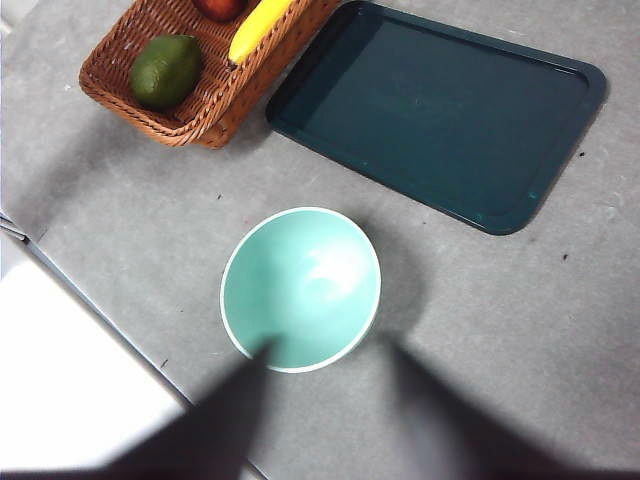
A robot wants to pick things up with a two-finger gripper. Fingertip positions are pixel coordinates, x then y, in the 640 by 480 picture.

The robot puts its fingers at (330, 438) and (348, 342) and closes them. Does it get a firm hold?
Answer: No

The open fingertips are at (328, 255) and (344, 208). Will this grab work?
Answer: Yes

